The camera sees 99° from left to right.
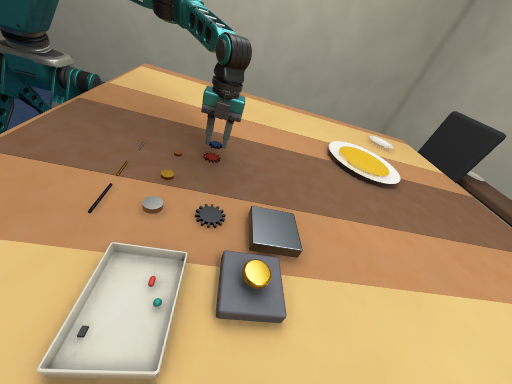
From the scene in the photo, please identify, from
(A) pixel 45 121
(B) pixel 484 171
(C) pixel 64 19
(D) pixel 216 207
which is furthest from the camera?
(C) pixel 64 19

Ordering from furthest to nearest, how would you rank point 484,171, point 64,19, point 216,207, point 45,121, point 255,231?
point 64,19 > point 484,171 > point 45,121 > point 216,207 > point 255,231

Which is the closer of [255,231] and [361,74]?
[255,231]

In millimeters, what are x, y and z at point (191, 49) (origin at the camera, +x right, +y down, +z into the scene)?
(-716, -1581, 2414)

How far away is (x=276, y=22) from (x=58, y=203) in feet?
8.836

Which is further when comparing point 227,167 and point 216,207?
point 227,167

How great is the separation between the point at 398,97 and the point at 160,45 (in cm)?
295.3

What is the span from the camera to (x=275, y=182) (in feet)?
1.984

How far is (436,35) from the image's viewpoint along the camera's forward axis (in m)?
2.413

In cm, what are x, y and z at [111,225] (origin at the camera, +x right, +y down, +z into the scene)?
(-24.2, 5.6, 36.5)

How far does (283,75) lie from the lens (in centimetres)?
261.2

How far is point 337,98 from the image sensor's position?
2804 millimetres

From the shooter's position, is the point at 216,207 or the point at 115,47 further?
the point at 115,47

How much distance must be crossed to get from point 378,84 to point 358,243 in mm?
2943

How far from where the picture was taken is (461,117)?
1506 mm

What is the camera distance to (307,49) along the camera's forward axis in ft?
8.048

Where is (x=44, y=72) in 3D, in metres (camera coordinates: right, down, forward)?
(-0.749, -0.423, 0.770)

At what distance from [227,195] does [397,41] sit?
305.3 cm

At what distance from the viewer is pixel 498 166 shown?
5.771 feet

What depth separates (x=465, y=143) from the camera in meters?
1.448

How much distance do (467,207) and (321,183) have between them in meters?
0.669

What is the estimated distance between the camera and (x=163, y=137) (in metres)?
0.616

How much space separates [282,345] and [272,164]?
0.481m
